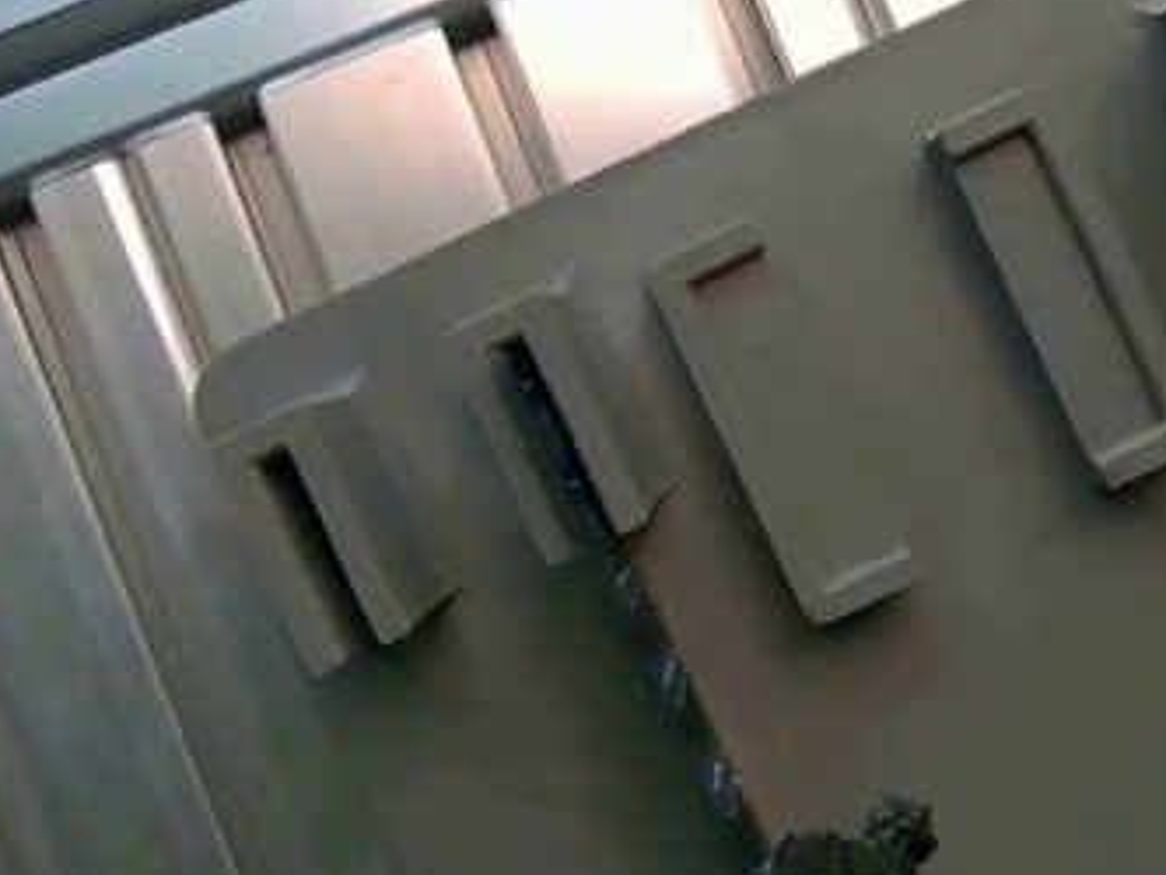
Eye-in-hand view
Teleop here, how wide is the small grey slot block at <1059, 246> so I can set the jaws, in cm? approximately 1.9 cm
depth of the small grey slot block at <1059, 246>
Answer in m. approximately 0.203 m
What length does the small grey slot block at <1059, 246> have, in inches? approximately 2.3 in
